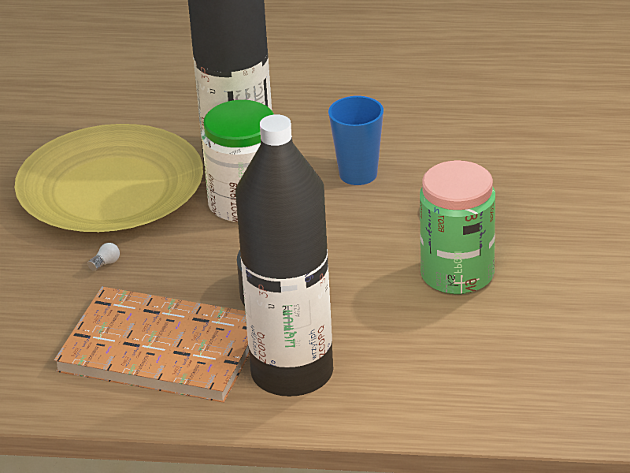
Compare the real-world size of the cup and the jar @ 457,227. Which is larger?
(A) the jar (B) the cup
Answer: (A)
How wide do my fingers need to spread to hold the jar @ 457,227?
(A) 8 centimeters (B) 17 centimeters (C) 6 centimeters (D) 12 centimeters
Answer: (A)
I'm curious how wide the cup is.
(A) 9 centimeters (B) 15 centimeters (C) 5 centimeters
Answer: (C)
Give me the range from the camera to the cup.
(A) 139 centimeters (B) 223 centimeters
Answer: (B)
